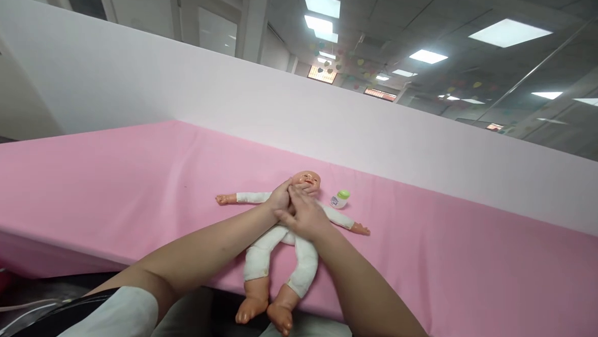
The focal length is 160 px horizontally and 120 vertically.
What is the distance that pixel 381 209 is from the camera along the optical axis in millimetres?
661

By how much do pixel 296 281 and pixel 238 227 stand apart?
0.172m

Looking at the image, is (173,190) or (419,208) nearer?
(173,190)

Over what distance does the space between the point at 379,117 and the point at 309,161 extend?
46.0 centimetres

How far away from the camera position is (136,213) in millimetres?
397

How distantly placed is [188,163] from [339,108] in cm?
74.9

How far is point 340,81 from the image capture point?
23.618 feet

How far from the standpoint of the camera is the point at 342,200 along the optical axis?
57.8cm

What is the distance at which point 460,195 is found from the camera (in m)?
0.980

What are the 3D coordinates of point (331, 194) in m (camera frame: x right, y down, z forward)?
(0.141, 0.148, 0.682)

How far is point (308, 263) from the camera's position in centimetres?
32.5

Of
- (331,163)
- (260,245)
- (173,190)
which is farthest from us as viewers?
(331,163)

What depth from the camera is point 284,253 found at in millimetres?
389

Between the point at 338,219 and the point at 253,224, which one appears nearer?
the point at 253,224

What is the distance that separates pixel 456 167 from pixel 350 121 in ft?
2.353

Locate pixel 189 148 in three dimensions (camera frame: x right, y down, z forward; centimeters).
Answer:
(-49.2, -11.9, 71.9)

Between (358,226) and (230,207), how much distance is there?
1.363ft

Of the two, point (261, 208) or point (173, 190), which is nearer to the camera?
point (261, 208)

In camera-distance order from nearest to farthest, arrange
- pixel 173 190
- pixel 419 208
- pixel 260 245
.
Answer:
pixel 260 245 → pixel 173 190 → pixel 419 208

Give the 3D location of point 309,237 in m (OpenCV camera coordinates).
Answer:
(0.023, 0.191, 0.335)

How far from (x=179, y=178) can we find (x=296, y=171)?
44.9 centimetres

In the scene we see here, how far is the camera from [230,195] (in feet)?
1.587

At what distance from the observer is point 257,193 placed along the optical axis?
1.696ft
